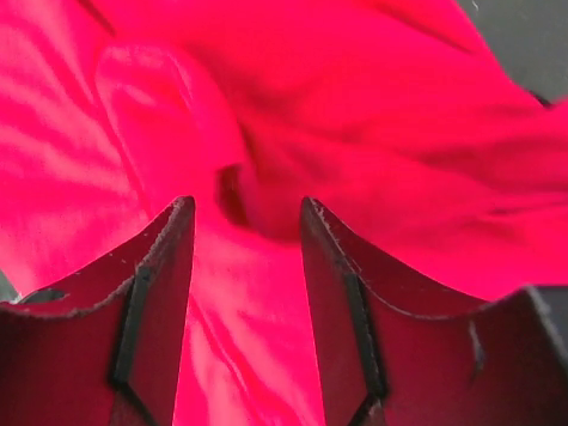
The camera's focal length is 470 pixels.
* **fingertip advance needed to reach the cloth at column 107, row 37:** 2.1 in
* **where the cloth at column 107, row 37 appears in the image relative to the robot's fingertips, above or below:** above
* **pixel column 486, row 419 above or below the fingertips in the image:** below
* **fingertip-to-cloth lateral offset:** 1.9 in left
